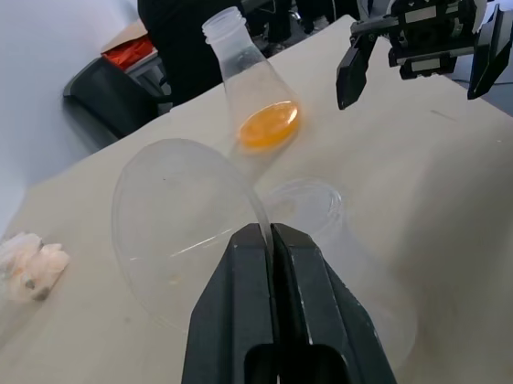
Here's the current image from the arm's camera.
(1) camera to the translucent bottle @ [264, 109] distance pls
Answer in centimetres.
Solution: Approximately 49.2 centimetres
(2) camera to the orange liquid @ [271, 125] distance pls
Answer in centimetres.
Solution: Approximately 48.3 centimetres
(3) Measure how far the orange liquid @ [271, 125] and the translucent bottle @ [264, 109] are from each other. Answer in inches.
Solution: Approximately 1.1 inches
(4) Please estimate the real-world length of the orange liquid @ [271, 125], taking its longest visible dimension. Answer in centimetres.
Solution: Approximately 9.0 centimetres
